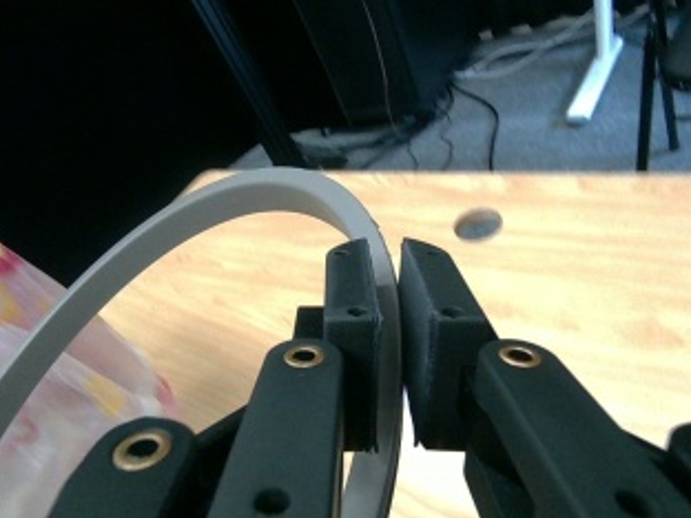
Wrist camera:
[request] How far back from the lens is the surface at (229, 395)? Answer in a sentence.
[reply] I'd say 0.47 m.
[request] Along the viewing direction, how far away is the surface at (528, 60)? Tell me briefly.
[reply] Around 1.88 m.
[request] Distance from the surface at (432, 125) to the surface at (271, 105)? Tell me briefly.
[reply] Just about 0.61 m.
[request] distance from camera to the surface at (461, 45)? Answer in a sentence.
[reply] That's 1.98 m.
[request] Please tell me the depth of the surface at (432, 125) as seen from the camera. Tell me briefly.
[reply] 1.84 m or so.
